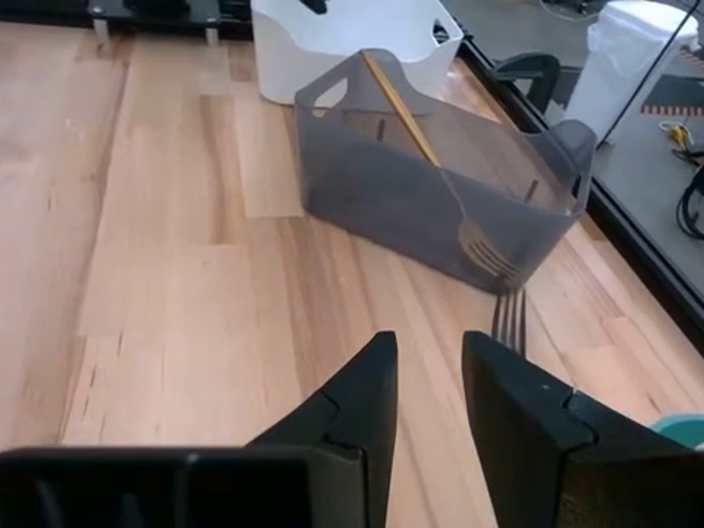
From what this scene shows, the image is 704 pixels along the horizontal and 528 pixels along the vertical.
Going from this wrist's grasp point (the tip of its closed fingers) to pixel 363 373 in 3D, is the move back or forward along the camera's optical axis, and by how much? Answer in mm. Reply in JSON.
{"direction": "back", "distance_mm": 26}

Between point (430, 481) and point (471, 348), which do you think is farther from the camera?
point (430, 481)

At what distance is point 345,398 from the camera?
0.07 meters

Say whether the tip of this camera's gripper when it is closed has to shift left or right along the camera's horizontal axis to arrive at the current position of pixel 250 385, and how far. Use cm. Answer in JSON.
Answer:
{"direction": "left", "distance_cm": 7.3}

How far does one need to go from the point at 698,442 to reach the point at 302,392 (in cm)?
18.5

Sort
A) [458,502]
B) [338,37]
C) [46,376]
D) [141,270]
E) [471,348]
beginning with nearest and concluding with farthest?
[471,348], [458,502], [46,376], [141,270], [338,37]

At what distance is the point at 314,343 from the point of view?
0.28 m

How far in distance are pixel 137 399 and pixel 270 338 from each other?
0.07 m

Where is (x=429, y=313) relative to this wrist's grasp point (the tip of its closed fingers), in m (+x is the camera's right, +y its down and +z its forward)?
(0.031, 0.013, 0.198)

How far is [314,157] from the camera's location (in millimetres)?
322

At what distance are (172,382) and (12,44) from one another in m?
0.41

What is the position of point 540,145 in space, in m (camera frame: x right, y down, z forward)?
(0.152, -0.095, 0.370)

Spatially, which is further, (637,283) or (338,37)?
(338,37)

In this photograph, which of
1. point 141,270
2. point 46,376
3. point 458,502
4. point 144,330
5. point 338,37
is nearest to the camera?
point 458,502

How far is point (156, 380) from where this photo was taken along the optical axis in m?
0.25

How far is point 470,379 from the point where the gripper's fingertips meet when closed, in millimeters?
12

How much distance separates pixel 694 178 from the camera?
77.03 inches

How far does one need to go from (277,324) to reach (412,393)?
8.8 centimetres

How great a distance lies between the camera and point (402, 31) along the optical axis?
1.793 feet

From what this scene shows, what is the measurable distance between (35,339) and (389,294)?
19.8 centimetres

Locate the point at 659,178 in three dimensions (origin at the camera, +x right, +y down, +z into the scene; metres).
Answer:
(1.427, -0.399, 2.081)

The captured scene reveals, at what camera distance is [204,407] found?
244 mm

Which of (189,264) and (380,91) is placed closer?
(189,264)

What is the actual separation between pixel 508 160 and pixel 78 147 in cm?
34.0

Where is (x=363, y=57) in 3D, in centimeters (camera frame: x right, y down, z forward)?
(0.9, -16.1, 37.2)

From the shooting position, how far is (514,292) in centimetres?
32.2

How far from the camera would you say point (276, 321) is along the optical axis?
28.6 cm
